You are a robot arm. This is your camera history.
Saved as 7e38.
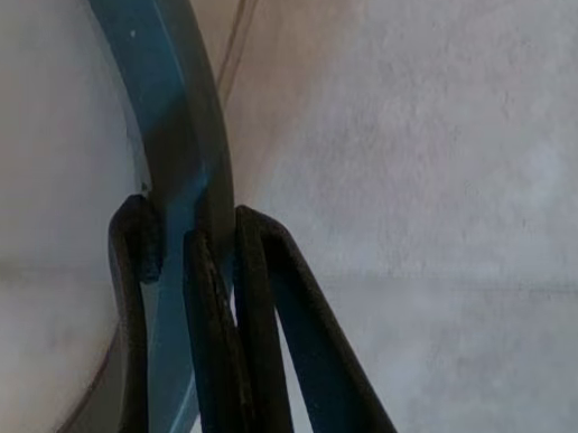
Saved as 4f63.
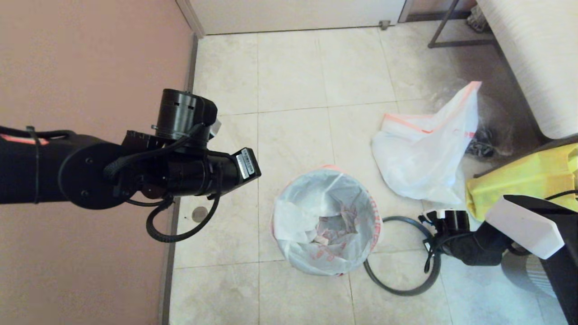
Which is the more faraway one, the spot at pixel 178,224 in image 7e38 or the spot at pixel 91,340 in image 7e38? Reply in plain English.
Given the spot at pixel 178,224 in image 7e38 and the spot at pixel 91,340 in image 7e38, the farther one from the lens is the spot at pixel 91,340 in image 7e38.
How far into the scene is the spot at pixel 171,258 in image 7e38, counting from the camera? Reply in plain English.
In camera coordinates, the spot at pixel 171,258 in image 7e38 has a depth of 13.1 centimetres.
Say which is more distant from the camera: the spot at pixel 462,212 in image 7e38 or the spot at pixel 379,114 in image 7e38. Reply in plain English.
Depth comparison of the spot at pixel 462,212 in image 7e38 and the spot at pixel 379,114 in image 7e38: the farther is the spot at pixel 462,212 in image 7e38.
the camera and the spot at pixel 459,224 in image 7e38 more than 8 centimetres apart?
yep
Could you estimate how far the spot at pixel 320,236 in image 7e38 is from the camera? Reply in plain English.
The spot at pixel 320,236 in image 7e38 has a depth from the camera of 15.7 centimetres.
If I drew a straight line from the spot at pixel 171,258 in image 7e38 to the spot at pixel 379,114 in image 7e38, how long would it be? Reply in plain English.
The segment joining the spot at pixel 171,258 in image 7e38 and the spot at pixel 379,114 in image 7e38 has a length of 4.8 centimetres.
